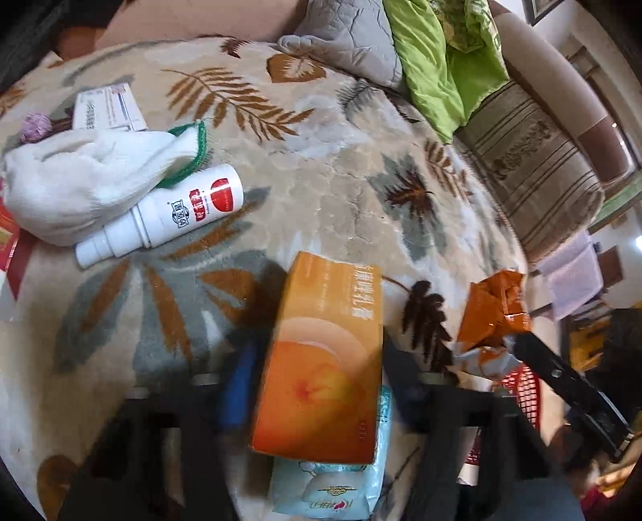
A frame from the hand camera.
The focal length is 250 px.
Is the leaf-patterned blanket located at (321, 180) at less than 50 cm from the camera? yep
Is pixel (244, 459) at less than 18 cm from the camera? yep
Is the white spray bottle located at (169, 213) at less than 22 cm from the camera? yep
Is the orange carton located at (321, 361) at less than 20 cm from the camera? yep
